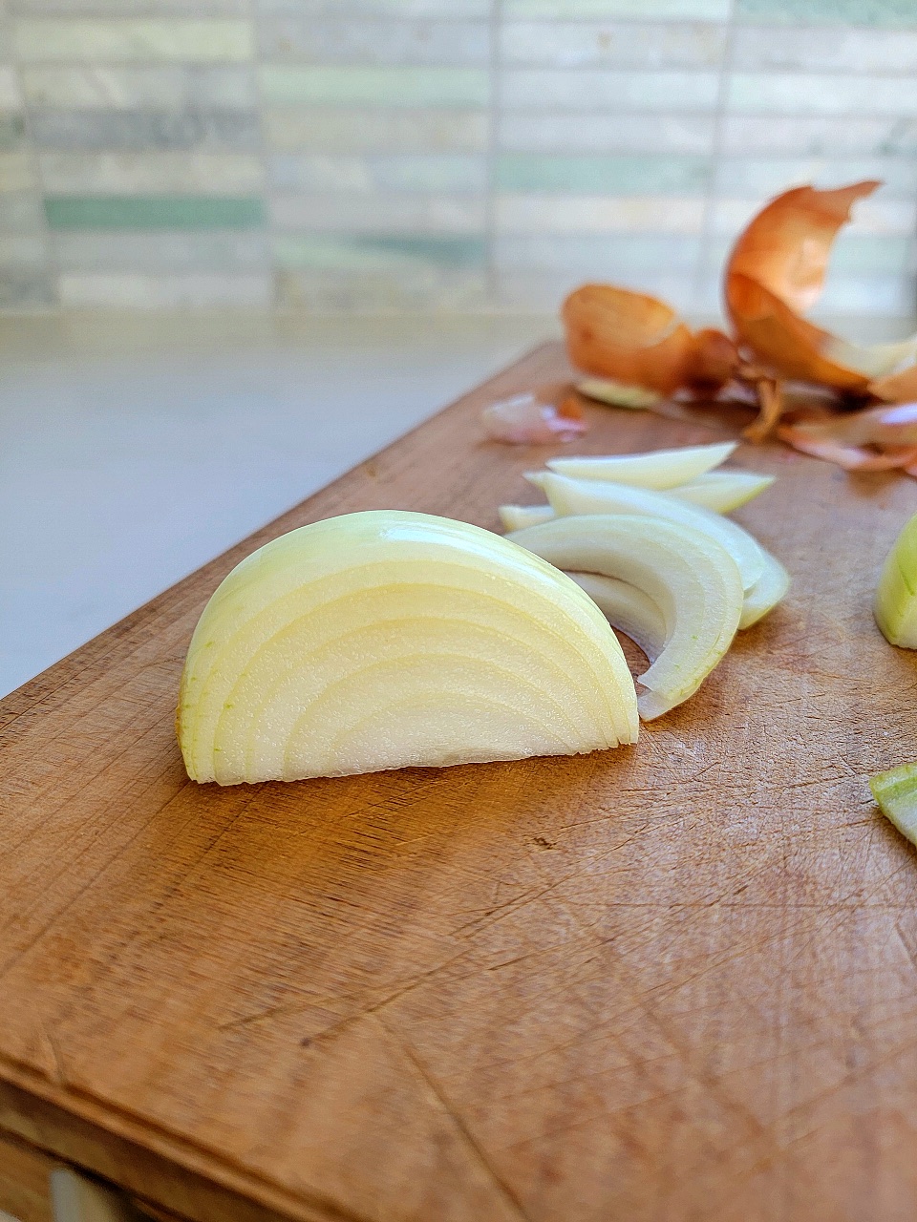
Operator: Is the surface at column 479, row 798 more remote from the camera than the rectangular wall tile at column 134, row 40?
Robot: No
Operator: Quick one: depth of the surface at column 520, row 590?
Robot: Approximately 19.2 inches
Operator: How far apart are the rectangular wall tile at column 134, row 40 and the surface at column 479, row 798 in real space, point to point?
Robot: Approximately 23.9 inches
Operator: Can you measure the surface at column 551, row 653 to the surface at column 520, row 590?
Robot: Approximately 1.0 inches
